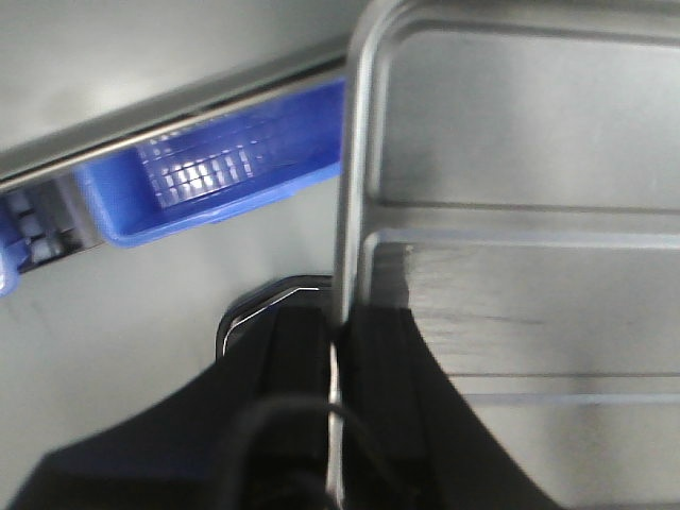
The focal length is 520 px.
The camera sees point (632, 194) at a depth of 0.13 metres.
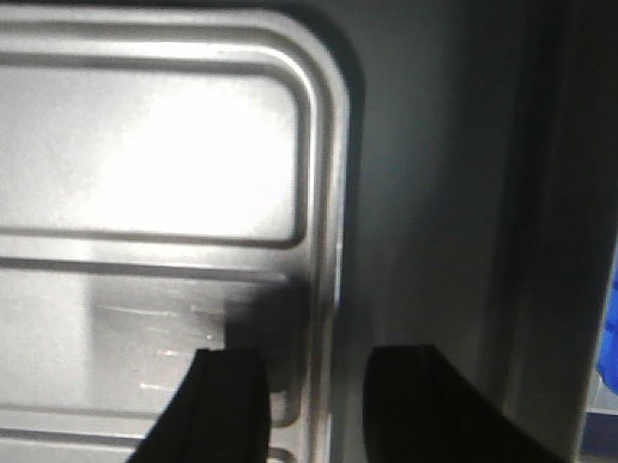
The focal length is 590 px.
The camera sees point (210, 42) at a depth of 0.12 metres.
